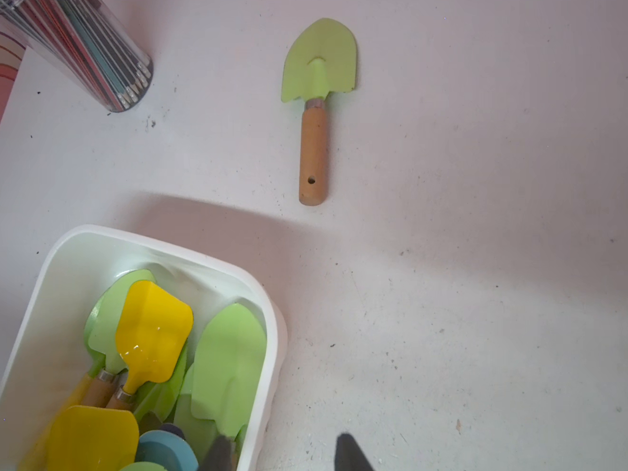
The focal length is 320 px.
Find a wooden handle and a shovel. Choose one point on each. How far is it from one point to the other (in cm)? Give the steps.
Wooden handle: pixel (314, 135), depth ≈ 28.3 cm
Shovel: pixel (320, 64), depth ≈ 30.1 cm
Difference in the image plane ≈ 7.0 cm
Depth difference = 30.1 - 28.3 = 1.8 cm
Straight-line distance = √(difference in the image plane² + depth difference²) = √(7.0² + 1.8²) = 7.2 cm
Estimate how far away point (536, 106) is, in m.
0.247
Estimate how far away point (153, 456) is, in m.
0.261
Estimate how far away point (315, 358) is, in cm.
27.1
